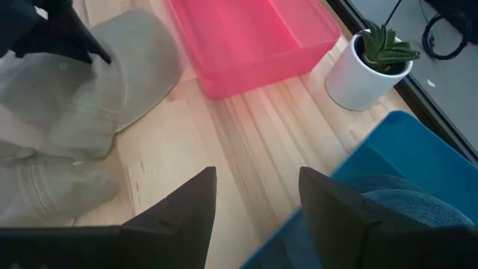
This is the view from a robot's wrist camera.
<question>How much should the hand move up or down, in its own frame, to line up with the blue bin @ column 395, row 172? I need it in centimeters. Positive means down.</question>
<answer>9.0</answer>
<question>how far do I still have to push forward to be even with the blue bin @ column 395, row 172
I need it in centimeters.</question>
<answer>16.7</answer>
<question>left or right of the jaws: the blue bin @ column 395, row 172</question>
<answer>right</answer>
